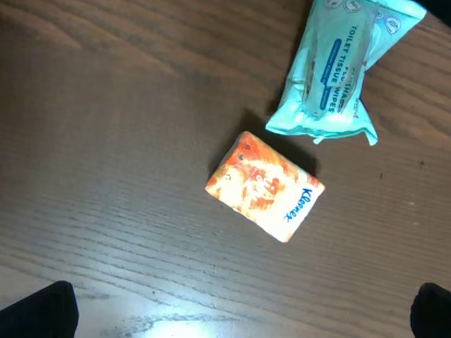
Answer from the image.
The TCP must translate sideways to align with the teal wipes pack, by 8.3 centimeters right.
To be level with the small orange box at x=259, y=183, the gripper must still advance 15.7 centimeters.
The TCP must translate sideways to align with the small orange box, by 1.3 centimeters right.
